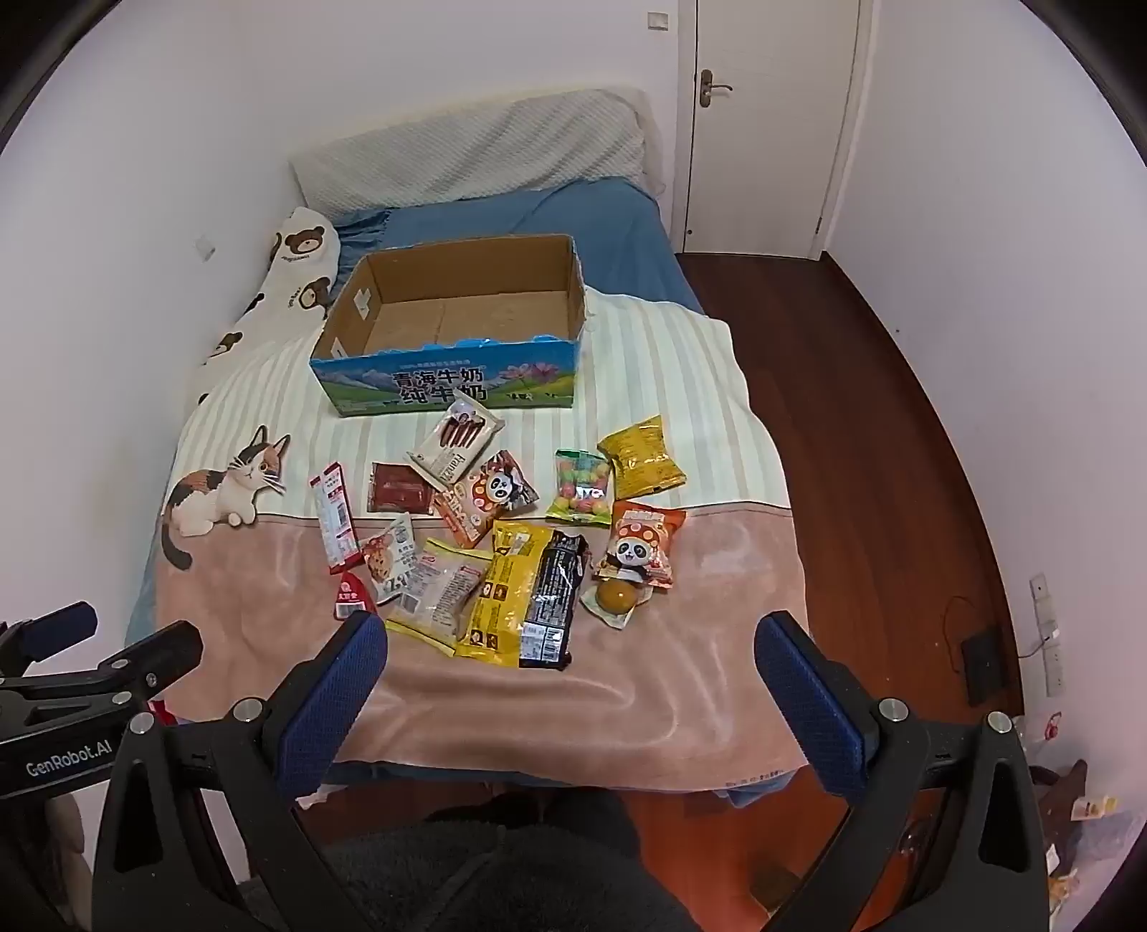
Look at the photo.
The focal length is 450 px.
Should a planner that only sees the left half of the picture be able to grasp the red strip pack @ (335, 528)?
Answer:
yes
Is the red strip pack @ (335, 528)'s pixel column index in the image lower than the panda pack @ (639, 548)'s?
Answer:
yes
